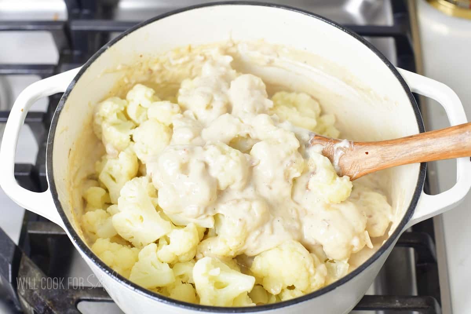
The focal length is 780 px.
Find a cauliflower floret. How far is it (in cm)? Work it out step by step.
Location: (184, 183)
Edges: (169, 146), (203, 226)
Apparent size = √((203 - 169)² + (226 - 146)²) = 87 px
Actual size ≈ 5.3 cm
Depth = focal length × actual size / apparent size = 780 × 5.3 / 87 = 47.5 cm
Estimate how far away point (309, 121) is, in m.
0.546
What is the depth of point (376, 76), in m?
0.521
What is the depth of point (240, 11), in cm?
53.5
